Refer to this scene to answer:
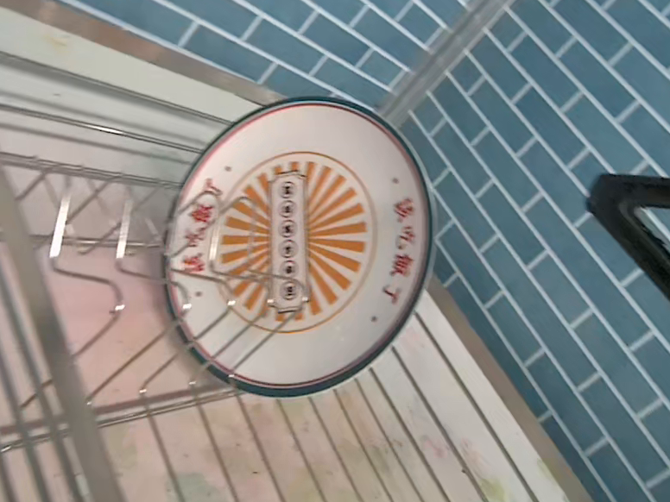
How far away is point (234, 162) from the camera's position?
0.399 metres

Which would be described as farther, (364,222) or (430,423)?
(430,423)

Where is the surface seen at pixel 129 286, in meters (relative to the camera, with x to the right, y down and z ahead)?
(-0.130, 0.021, 0.393)

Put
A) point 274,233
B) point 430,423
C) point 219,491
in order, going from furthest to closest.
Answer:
point 430,423, point 274,233, point 219,491

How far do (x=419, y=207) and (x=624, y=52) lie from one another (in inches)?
21.61

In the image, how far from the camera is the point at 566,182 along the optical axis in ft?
2.496

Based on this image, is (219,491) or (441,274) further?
(441,274)

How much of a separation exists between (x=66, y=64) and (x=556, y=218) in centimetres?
59.8

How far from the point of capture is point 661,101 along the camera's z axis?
692mm

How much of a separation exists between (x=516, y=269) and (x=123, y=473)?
0.610m

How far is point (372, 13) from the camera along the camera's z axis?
764 millimetres

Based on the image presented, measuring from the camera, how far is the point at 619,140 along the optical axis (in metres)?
0.722

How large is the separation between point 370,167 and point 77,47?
32.8 cm

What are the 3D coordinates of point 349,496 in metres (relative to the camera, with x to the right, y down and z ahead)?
(0.012, 0.154, 0.404)

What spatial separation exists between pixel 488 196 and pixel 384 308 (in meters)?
0.536

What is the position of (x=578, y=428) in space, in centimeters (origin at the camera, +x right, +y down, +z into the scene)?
(31.6, 21.4, 73.5)

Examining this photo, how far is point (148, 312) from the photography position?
0.389 meters

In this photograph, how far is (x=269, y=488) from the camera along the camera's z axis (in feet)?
1.195

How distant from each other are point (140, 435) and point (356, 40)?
0.600 metres

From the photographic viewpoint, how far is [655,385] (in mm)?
680

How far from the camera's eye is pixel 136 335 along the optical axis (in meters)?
0.371

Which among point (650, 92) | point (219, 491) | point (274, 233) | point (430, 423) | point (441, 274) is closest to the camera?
point (219, 491)

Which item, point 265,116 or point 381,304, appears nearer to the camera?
point 381,304
